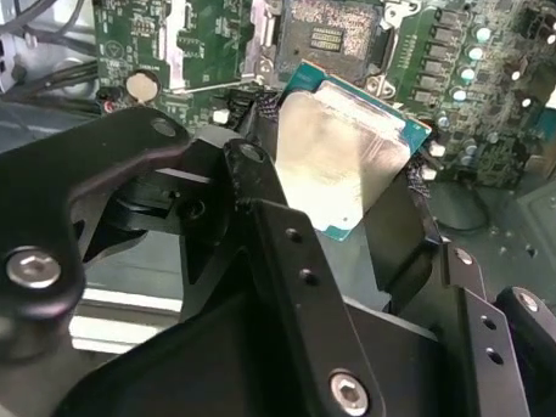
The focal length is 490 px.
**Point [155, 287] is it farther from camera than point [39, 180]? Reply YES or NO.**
YES

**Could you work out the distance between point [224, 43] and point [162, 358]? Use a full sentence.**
In the real scene, point [224, 43] and point [162, 358] are separated by 26.5cm, point to point.

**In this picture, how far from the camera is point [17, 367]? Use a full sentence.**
Point [17, 367] has a depth from the camera of 6.1cm.

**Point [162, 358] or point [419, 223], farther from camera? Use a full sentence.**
When point [162, 358] and point [419, 223] are compared by camera distance, the farther is point [419, 223].

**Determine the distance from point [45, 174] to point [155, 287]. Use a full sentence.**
A straight line from point [45, 174] to point [155, 287] would be 16.2cm long.

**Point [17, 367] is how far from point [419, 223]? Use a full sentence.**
The distance separating point [419, 223] and point [17, 367] is roughly 9.9cm.

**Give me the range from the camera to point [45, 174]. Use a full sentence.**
The camera sees point [45, 174] at a depth of 7.7cm.

